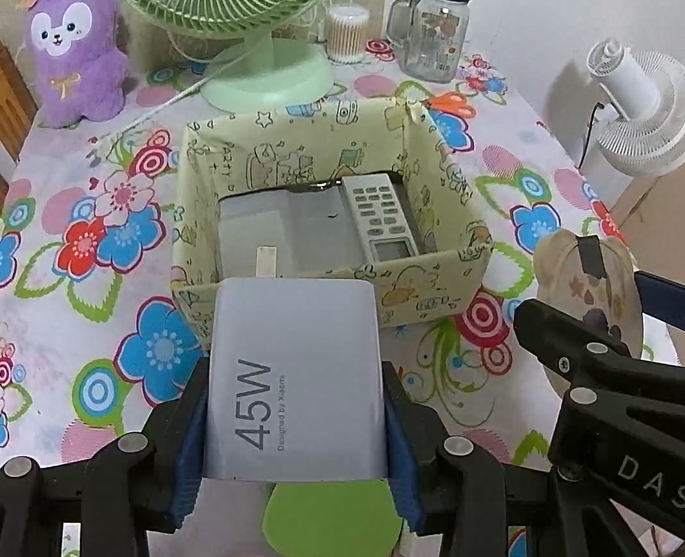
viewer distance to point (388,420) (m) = 0.095
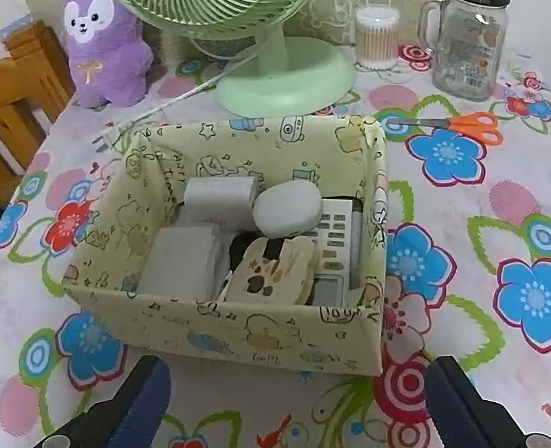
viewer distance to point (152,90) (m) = 0.538
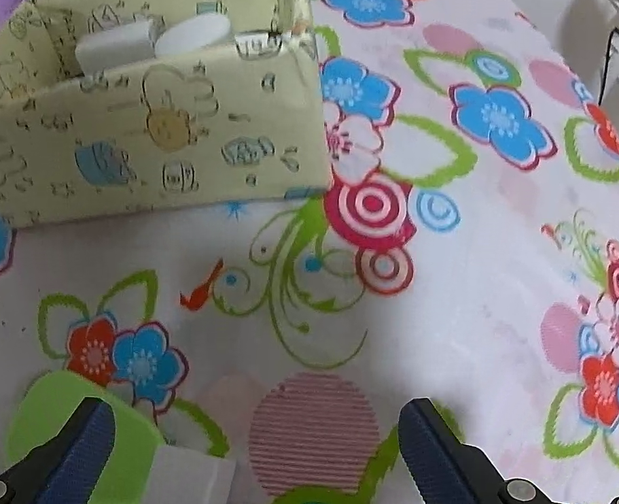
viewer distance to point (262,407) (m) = 0.176
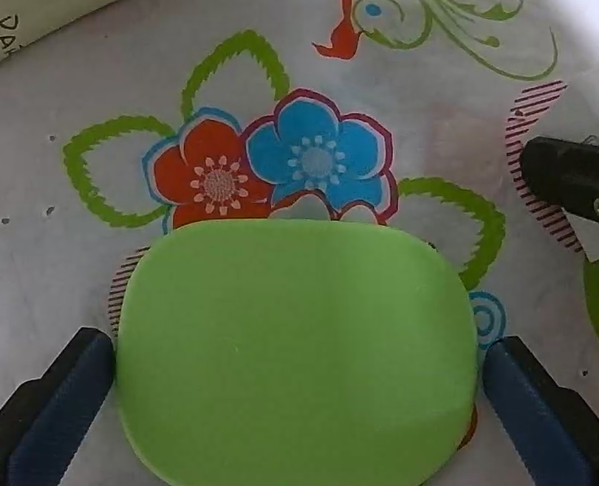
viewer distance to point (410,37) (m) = 0.136
